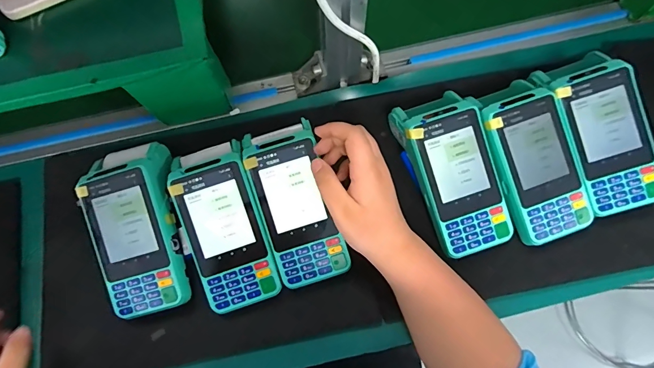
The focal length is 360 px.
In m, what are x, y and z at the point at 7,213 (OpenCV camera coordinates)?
(-0.367, 0.034, 0.415)

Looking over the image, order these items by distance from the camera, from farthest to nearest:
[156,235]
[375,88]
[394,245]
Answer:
1. [375,88]
2. [156,235]
3. [394,245]

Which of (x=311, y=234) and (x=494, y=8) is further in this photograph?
(x=494, y=8)

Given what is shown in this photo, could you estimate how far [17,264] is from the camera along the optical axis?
0.393m

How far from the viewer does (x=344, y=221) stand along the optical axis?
1.001ft

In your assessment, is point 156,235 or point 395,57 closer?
point 156,235

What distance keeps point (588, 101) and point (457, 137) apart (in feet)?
0.468

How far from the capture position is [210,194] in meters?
0.358

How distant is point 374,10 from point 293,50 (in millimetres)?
404

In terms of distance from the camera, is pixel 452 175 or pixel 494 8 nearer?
pixel 452 175

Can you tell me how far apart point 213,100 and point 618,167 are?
0.444 m

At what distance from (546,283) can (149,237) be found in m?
0.410

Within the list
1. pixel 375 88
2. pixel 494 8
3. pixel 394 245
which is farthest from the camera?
pixel 494 8

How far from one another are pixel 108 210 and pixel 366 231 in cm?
25.6

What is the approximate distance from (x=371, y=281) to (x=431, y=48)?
310mm

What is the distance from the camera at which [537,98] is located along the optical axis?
366 mm

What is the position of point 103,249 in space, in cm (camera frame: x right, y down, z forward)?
(-22.1, 6.5, 35.7)

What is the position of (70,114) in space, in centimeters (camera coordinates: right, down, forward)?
(-32.9, -8.9, 46.2)

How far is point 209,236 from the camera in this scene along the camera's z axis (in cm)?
35.8

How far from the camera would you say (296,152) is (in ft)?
1.186

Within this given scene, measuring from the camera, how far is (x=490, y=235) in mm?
369

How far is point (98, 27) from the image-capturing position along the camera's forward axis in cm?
40.1

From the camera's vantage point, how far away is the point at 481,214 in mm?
367
